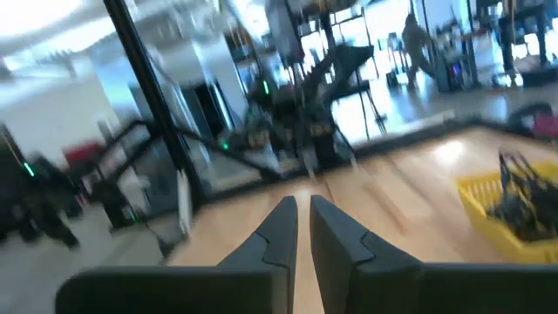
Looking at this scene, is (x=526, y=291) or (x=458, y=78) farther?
(x=458, y=78)

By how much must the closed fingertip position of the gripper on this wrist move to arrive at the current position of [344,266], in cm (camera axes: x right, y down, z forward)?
(0.6, 0.8, -4.0)

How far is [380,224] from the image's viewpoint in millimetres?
433

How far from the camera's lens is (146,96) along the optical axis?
675mm

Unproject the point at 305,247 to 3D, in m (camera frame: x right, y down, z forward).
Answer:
(0.045, 0.138, 0.439)

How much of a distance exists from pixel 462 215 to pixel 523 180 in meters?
0.09

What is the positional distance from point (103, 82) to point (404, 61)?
13.786 feet

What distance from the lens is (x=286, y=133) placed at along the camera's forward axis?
0.56 metres

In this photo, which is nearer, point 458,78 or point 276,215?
point 276,215

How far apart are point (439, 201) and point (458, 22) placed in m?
4.62

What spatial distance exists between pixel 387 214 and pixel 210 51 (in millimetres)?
4193

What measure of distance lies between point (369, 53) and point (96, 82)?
3.90 meters

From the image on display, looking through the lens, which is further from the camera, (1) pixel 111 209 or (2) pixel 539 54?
(2) pixel 539 54

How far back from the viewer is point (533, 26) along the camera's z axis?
358.4cm

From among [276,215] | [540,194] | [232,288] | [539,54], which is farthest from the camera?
[539,54]

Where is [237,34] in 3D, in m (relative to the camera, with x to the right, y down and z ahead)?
(-0.558, -1.777, 4.033)

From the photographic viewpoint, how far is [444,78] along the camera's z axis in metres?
4.22

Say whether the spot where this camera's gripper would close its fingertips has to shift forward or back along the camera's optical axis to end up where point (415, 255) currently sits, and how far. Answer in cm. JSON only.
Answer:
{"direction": "forward", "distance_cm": 24.0}

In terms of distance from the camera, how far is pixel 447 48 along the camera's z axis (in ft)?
13.36

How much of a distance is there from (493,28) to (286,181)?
180.90 inches

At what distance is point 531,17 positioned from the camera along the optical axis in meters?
3.56

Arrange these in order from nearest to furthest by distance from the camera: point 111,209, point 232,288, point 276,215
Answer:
point 232,288
point 276,215
point 111,209

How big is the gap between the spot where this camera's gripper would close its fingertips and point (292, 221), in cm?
2.9

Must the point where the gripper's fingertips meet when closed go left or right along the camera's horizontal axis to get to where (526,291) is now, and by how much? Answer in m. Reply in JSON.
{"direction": "right", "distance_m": 0.021}

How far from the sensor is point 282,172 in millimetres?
740

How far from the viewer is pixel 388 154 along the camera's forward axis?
689 mm

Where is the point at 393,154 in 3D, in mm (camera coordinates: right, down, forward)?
(282, -9, 679)
